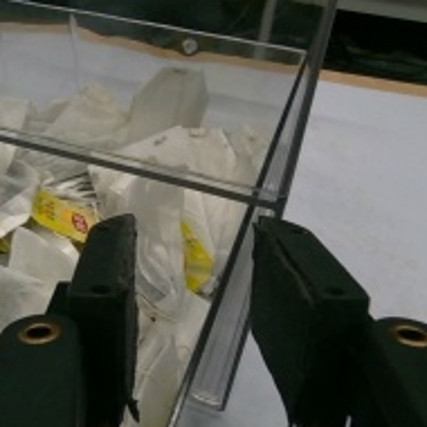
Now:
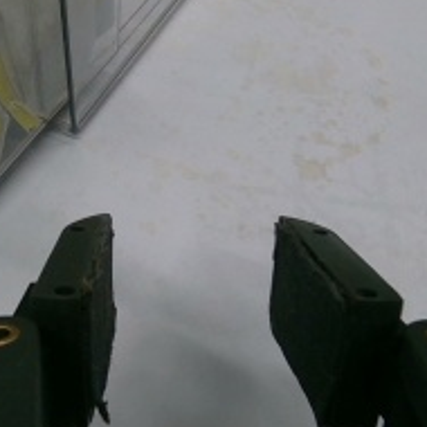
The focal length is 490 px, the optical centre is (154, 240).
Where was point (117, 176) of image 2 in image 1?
out of view
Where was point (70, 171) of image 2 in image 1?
out of view
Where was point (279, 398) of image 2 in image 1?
out of view
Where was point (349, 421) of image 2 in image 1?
on the gripper
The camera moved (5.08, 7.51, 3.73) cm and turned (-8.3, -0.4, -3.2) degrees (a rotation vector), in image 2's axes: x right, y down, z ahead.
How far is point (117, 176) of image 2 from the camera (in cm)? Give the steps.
In image 1: out of view, so can't triangulate
Depth by eye ≈ 15.5 cm
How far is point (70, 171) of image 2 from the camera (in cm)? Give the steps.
In image 1: out of view, so can't triangulate
Depth by eye ≈ 15.5 cm
